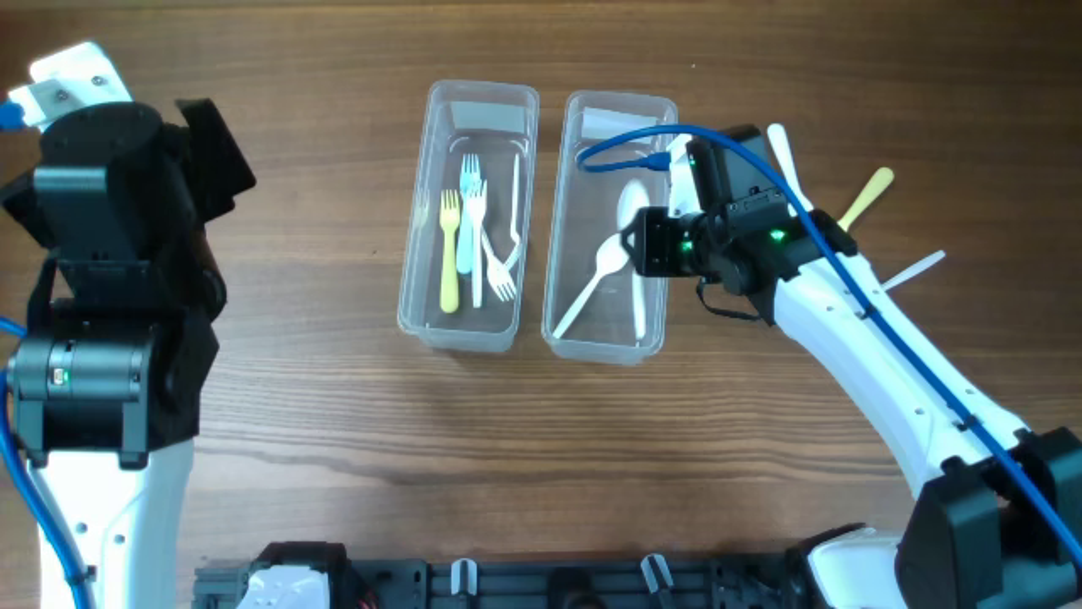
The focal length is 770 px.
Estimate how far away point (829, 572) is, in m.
0.652
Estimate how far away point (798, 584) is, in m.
0.699
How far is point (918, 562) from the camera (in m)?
0.455
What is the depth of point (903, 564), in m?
0.475
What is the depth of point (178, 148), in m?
0.491
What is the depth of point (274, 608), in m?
0.606
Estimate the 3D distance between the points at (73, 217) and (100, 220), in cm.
1.2
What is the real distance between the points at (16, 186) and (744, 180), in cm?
50.4
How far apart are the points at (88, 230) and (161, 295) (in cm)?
4.7
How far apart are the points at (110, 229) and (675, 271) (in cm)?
49.6
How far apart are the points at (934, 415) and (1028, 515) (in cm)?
8.9
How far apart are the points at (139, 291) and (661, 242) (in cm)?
46.1
